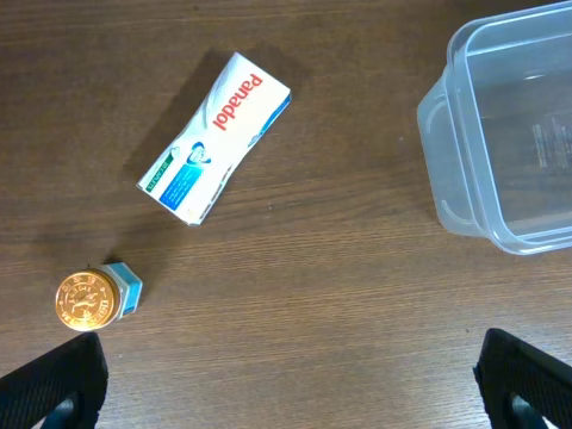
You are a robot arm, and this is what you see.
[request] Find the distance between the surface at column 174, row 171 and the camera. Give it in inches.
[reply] About 10.8 in.
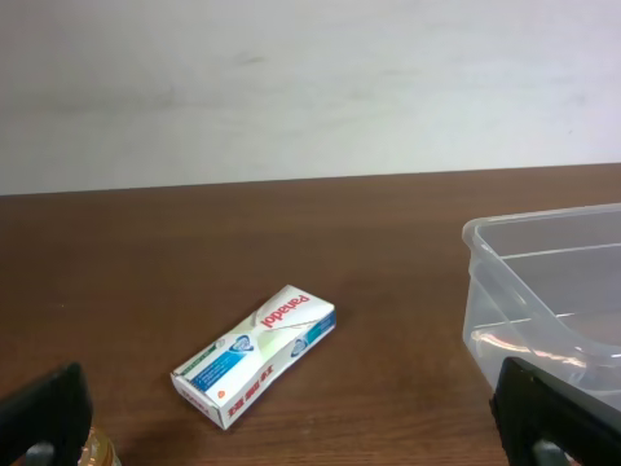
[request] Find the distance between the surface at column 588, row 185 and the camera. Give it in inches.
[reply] About 22.8 in.
